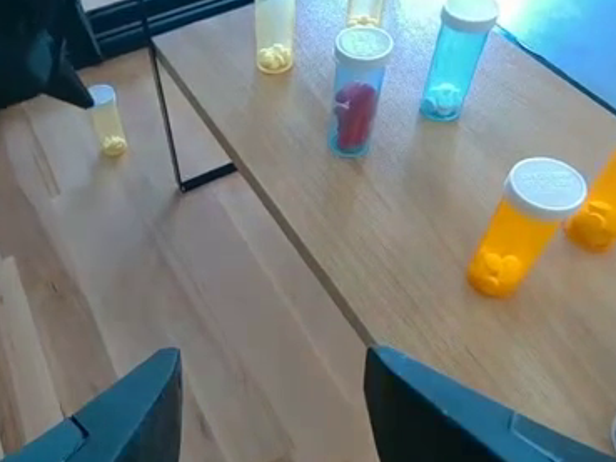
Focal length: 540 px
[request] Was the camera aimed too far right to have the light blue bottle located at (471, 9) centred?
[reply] No.
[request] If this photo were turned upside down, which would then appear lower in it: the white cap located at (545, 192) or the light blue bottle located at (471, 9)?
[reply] The light blue bottle.
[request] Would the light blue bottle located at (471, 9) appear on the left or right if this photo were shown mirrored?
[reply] Left.
